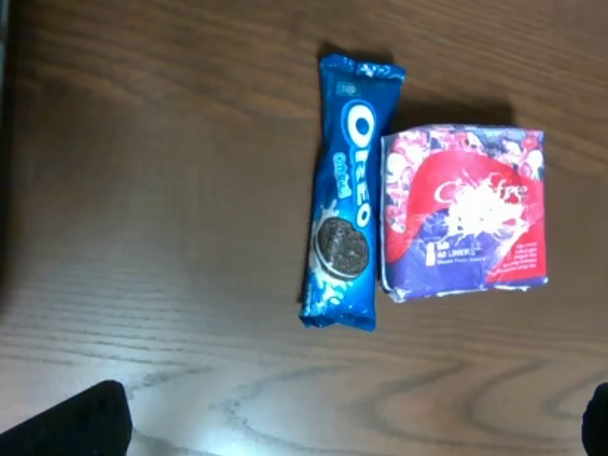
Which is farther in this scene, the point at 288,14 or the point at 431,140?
the point at 288,14

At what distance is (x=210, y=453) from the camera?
360 mm

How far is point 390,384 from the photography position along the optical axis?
0.39m

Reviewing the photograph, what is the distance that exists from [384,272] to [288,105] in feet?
0.46

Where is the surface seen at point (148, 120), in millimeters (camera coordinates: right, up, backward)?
(-103, 72, -334)

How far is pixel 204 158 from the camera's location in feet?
1.13

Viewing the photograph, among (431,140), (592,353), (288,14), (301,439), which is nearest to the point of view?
(431,140)

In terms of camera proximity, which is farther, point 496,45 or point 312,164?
point 496,45

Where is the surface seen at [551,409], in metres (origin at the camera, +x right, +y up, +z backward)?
(0.238, -0.175, -0.434)

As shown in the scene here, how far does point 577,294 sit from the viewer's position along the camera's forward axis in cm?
43.1

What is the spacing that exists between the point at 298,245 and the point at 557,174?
0.25 metres

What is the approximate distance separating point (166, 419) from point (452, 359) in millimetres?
235

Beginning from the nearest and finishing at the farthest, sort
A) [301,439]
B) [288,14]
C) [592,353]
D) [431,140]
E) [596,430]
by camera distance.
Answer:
[596,430] → [431,140] → [288,14] → [301,439] → [592,353]

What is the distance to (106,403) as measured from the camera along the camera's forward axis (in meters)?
0.09

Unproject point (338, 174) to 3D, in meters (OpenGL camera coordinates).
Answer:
(0.025, 0.037, -0.337)

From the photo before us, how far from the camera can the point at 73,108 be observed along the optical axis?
324mm

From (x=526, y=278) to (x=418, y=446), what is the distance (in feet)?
0.57

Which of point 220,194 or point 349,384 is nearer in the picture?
point 220,194

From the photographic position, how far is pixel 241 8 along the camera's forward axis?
343 mm

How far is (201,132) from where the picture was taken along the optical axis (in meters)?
0.34

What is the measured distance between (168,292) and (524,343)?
312mm

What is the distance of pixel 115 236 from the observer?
33.5 centimetres

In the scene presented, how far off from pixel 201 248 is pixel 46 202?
100 millimetres
